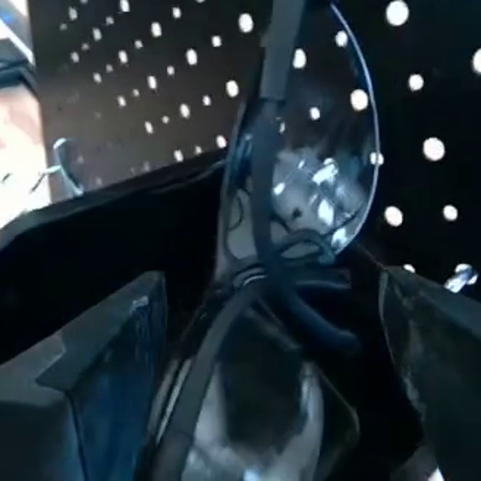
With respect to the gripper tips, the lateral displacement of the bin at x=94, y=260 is 48 millimetres to the left.
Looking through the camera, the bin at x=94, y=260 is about 136 millimetres away.
